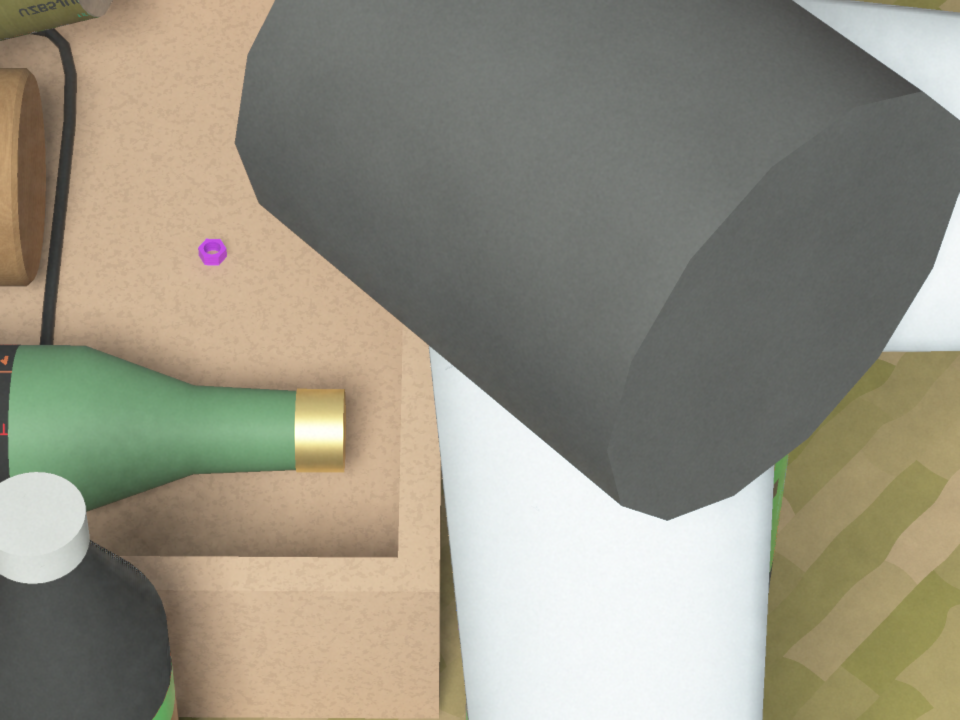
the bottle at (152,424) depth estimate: 106.5 cm
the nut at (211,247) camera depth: 118.5 cm
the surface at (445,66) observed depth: 50.3 cm
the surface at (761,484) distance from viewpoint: 59.4 cm
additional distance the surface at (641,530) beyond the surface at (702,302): 8.3 cm
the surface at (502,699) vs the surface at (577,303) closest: The surface at (577,303)
